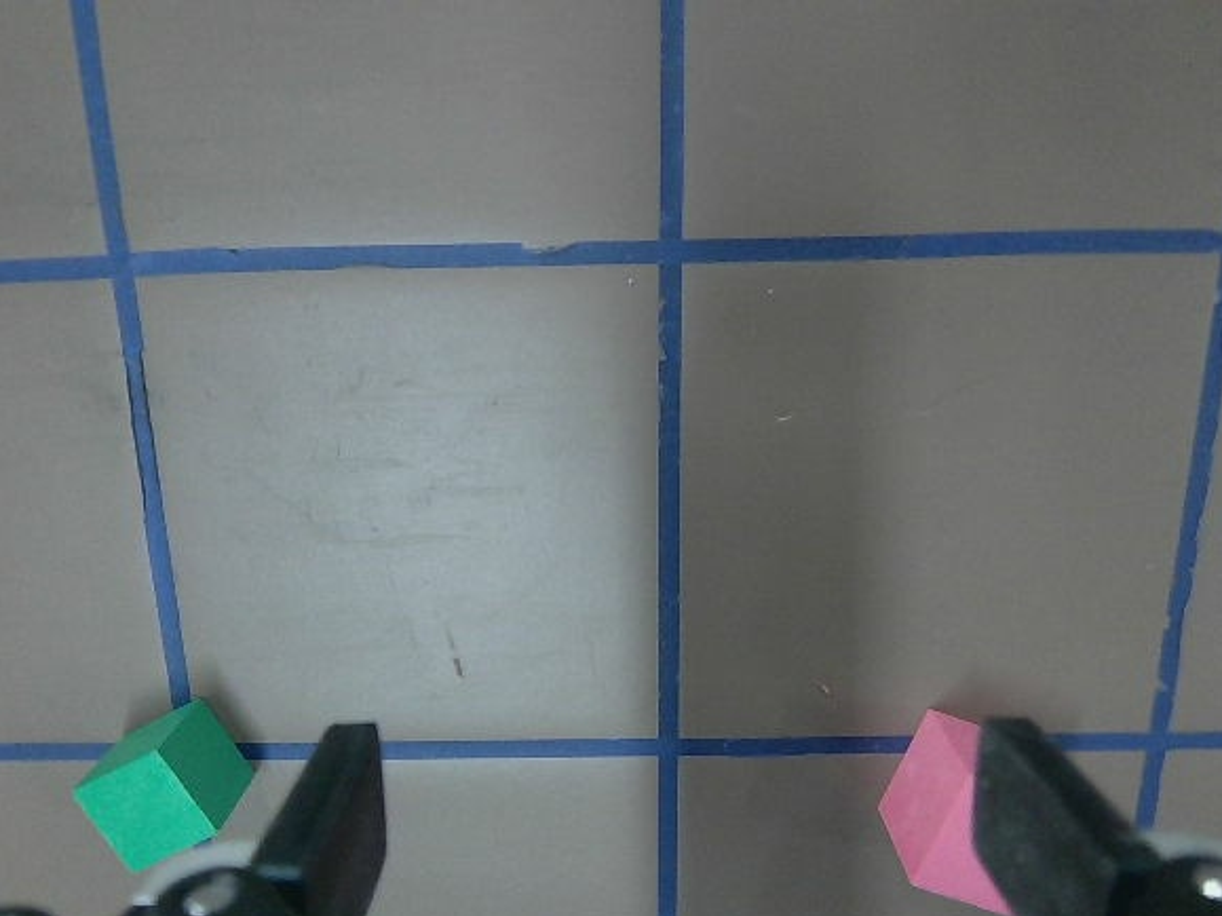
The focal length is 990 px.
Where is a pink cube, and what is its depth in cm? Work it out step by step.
Position in the image: (929, 800)
Edges: (922, 722), (950, 895)
Span in the image = √((950 - 922)² + (895 - 722)²) = 175 px
Actual span ≈ 7.9 cm
Distance = focal length × actual span / span in the image = 990 × 7.9 / 175 = 44.7 cm
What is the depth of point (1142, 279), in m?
0.422
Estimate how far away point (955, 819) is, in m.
0.422
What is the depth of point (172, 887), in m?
0.099
